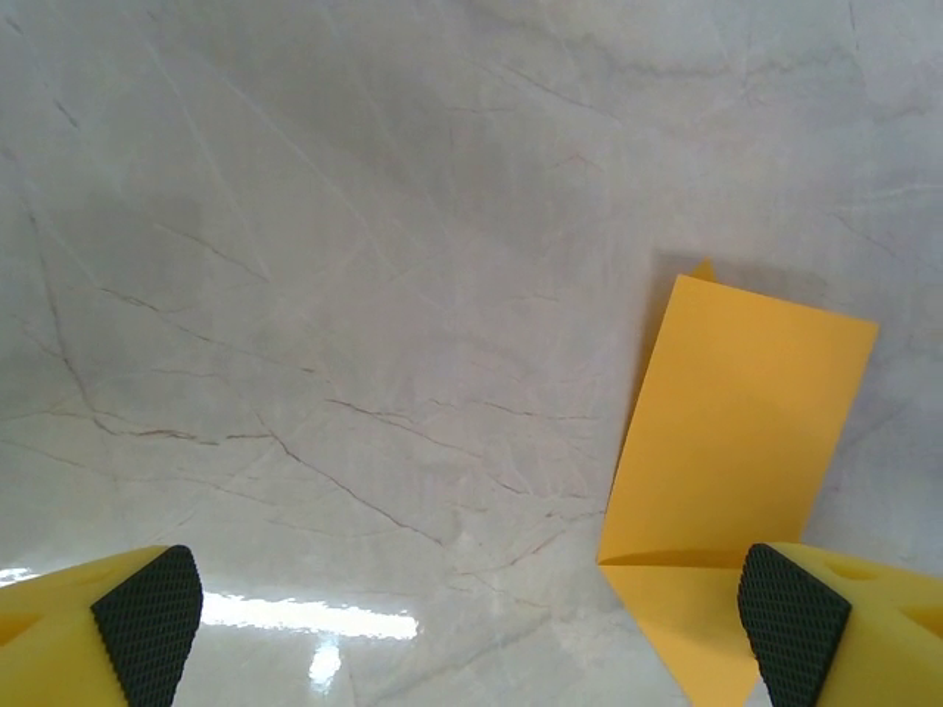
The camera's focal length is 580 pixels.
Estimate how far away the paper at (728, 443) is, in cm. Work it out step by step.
Actual size ≈ 13.9 cm
Endpoints: (657, 650), (778, 300)
Size in the image = √((778 - 657)² + (650 - 300)²) = 370 px
Depth = focal length · actual size / size in the image = 580 · 13.9 / 370 = 21.8 cm
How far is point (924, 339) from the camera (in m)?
0.29
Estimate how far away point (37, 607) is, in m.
0.07
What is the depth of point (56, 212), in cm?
10.9
